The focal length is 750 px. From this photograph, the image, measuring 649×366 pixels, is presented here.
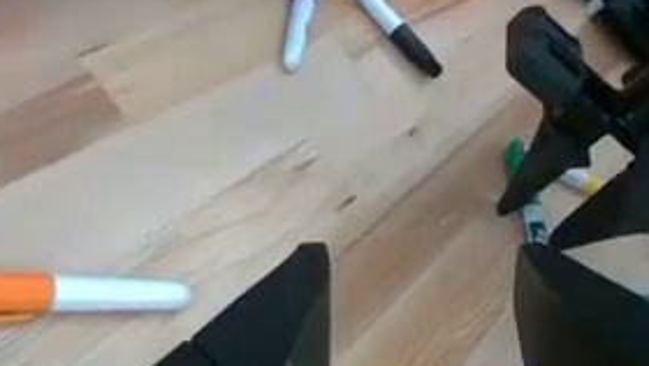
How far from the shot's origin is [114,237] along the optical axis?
0.962 feet

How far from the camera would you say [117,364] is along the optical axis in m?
0.269

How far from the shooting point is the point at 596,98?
0.365 metres

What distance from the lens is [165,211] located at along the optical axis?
0.312 meters

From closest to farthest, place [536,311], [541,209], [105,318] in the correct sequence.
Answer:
[536,311] < [105,318] < [541,209]

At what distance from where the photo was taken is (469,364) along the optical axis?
0.359m

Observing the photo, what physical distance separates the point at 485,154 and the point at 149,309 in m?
0.243

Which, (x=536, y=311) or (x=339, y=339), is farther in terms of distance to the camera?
(x=339, y=339)

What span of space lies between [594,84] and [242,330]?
330mm

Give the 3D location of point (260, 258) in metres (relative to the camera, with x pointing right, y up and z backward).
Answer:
(-0.027, -0.032, -0.326)

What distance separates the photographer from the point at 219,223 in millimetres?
323

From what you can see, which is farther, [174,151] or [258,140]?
[258,140]

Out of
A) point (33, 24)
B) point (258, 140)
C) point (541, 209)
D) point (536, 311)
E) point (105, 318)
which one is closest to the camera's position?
point (536, 311)

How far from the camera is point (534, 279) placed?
3.83 inches

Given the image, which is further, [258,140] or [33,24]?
[258,140]

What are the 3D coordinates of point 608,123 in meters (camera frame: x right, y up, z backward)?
(0.139, 0.029, -0.360)

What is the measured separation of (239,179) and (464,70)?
0.687ft

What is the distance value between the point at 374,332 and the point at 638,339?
0.269 m

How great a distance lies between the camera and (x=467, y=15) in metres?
0.528

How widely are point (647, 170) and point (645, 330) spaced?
0.841 ft

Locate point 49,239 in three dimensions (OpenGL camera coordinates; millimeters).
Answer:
(-99, -20, -278)

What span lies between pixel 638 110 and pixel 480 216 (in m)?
0.112

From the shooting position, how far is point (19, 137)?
292mm
